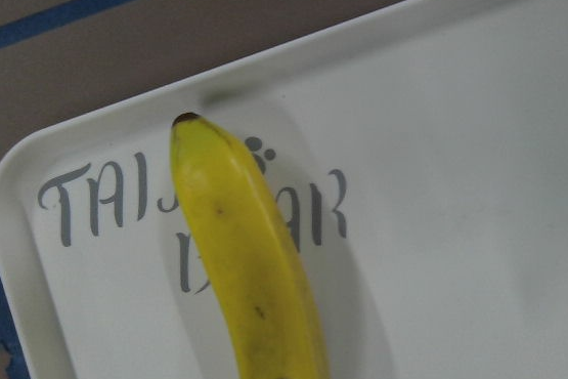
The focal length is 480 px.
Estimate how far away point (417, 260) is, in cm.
20.3
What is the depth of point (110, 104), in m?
0.212
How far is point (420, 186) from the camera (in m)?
0.205
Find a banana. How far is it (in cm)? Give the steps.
Position in the image: (250, 256)
Edge pixels: (214, 289), (301, 265)
Apparent size = √((301 - 214)² + (289 - 265)²) = 90 px
Physical size ≈ 3.3 cm
Distance from the camera = focal length · physical size / apparent size = 480 · 3.3 / 90 = 17.6 cm
